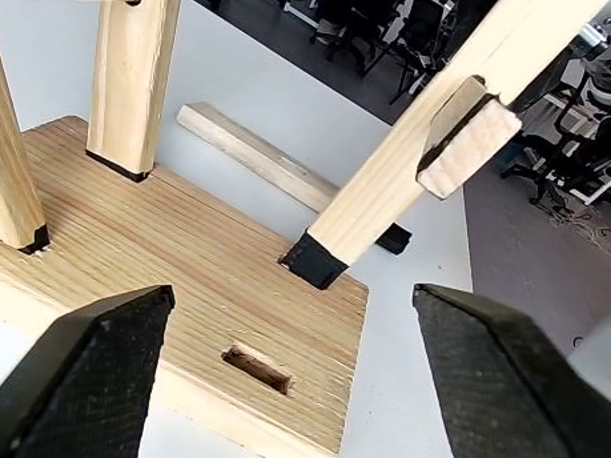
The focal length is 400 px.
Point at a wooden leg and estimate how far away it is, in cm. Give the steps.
Location: (133, 32)
Endpoints: (97, 42), (171, 52)
Size in pixels = sqrt((171 - 97)^2 + (52 - 42)^2) = 75 px
Physical size ≈ 3.9 cm
Depth = focal length * physical size / size in pixels = 400 * 3.9 / 75 = 20.8 cm
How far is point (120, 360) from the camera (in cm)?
7.4
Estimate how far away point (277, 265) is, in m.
0.267
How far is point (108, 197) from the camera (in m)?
0.241
